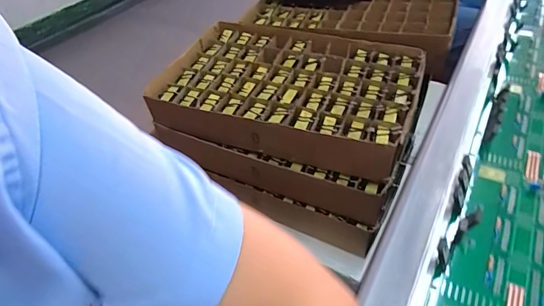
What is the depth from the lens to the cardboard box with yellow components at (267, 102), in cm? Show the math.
Edges: (157, 76), (407, 135)
Physical size across the view ≈ 43.3 cm
Apparent size = √((407 − 157)² + (135 − 76)²) = 257 px
Focal length ≈ 380 px
Depth = focal length × physical size ÷ apparent size = 380 × 43.3 ÷ 257 = 64.0 cm
